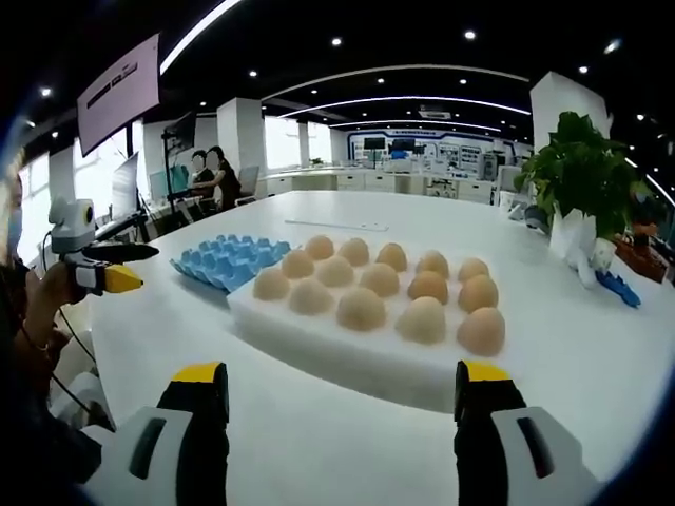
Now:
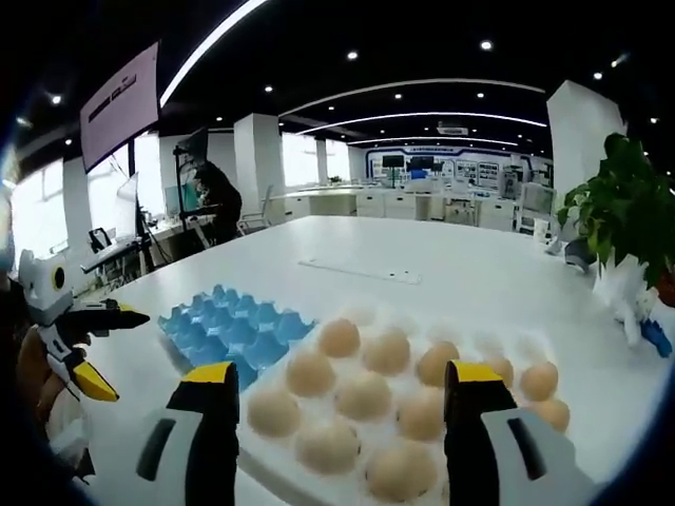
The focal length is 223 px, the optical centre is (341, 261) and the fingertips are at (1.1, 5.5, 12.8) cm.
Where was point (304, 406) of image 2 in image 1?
[293, 283]
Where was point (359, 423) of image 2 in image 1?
[333, 290]
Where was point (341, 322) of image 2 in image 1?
[322, 238]
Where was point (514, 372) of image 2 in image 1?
[449, 270]
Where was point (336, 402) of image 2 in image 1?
[317, 278]
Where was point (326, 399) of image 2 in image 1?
[310, 278]
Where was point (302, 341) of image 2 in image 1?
[292, 251]
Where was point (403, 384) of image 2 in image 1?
[365, 272]
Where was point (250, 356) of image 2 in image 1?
[252, 267]
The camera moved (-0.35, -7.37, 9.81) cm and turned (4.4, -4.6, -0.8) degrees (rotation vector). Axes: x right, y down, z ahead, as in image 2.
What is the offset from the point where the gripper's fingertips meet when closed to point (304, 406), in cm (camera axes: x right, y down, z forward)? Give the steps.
Same point in image 1: (293, 283)
Lens distortion: too large to triangulate
Depth by eye ≈ 14.9 cm
Right of the camera ≈ -2.9 cm
Down from the camera ≈ 11.6 cm
From the fingertips = (right, down, depth) − fingertips = (-2.9, 11.6, 14.9) − (1.1, 5.5, 12.8) = (-4.0, 6.1, 2.1) cm
If I closed now, would that point be between the fingertips? no
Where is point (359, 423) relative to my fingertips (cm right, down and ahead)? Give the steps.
Same point in image 1: (333, 290)
Lens distortion: too large to triangulate
Depth by eye ≈ 13.3 cm
Right of the camera ≈ 1.3 cm
Down from the camera ≈ 12.0 cm
From the fingertips = (right, down, depth) − fingertips = (1.3, 12.0, 13.3) − (1.1, 5.5, 12.8) = (0.2, 6.5, 0.5) cm
If I closed now, would that point be between the fingertips? no
